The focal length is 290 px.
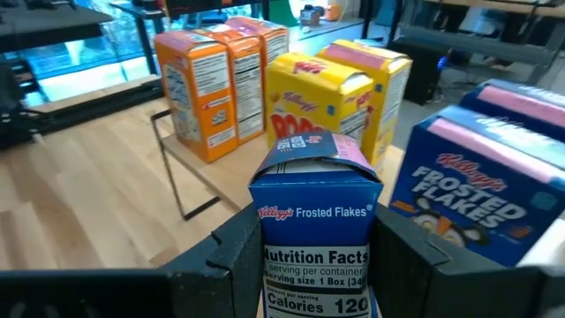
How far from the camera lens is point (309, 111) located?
214 millimetres

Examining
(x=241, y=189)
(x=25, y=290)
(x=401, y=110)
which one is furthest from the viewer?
(x=401, y=110)

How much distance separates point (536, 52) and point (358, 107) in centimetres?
302.2

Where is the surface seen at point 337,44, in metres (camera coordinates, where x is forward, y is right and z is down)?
(0.251, 0.043, -0.101)

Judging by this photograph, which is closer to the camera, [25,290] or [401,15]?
[25,290]

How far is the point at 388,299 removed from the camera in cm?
7.7

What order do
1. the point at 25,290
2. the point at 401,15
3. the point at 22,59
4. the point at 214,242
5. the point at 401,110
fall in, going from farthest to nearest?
1. the point at 401,15
2. the point at 401,110
3. the point at 22,59
4. the point at 214,242
5. the point at 25,290

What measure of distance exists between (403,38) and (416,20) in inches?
11.50

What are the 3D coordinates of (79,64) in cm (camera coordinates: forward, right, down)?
(320.3, -236.8, -106.8)

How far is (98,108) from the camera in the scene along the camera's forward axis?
715mm

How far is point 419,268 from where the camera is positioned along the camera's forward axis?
0.202 feet

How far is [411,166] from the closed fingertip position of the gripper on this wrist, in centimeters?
8.6

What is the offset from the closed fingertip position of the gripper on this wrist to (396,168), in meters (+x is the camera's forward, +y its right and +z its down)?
(0.208, 0.110, -0.009)

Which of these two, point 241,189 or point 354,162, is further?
point 241,189

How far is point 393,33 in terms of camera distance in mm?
3213

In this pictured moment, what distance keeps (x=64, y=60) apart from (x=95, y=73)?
15.11 inches

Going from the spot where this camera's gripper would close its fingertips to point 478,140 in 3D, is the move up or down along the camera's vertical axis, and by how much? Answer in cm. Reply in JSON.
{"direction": "up", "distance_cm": 2.8}

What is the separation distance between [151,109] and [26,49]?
508 mm

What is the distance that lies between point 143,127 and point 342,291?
69.0 cm

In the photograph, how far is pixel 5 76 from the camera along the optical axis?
43.6 centimetres

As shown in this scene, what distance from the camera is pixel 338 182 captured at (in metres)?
0.084

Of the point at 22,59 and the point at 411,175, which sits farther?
the point at 22,59

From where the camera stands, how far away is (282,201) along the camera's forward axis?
0.284 ft

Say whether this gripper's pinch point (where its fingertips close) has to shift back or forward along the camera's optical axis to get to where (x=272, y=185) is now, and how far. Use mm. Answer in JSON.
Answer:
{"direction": "back", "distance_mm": 23}

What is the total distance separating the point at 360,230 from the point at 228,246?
0.040m

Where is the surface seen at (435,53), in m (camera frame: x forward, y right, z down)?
(2.410, 1.249, -0.898)

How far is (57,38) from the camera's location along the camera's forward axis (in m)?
0.906
